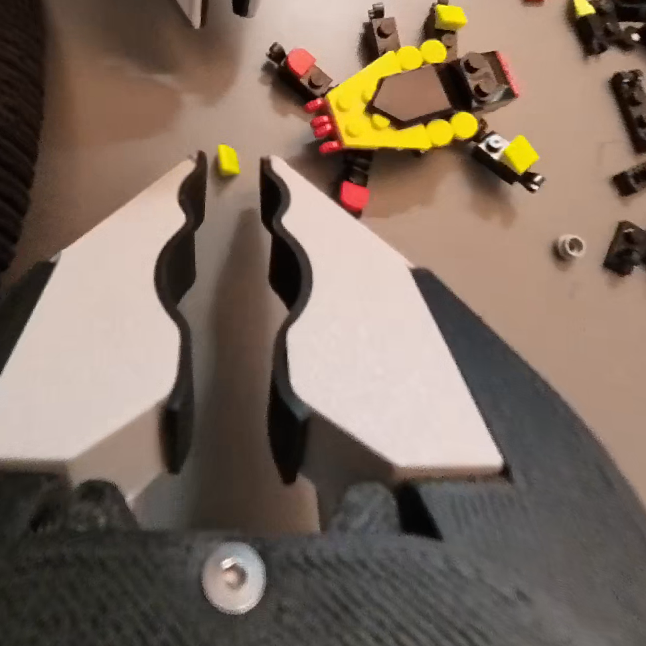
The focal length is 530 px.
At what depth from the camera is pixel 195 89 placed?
15.4 cm

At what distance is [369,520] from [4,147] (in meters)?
0.113

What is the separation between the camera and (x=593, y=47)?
7.27 inches

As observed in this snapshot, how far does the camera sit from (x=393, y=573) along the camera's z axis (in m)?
0.058

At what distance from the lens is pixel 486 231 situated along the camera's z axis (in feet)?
0.582

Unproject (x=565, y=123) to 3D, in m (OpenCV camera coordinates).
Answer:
(0.080, -0.069, 0.186)

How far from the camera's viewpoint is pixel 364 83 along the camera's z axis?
0.484ft

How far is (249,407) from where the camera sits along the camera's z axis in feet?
0.519

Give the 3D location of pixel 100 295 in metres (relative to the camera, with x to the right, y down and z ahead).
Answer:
(-0.036, -0.005, 0.083)

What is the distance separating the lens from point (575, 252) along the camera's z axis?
180mm

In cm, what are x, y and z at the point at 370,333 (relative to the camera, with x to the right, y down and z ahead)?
(0.6, 0.0, 8.5)

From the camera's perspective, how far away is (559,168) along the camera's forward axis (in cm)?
18.4

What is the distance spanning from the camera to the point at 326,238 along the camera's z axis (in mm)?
101
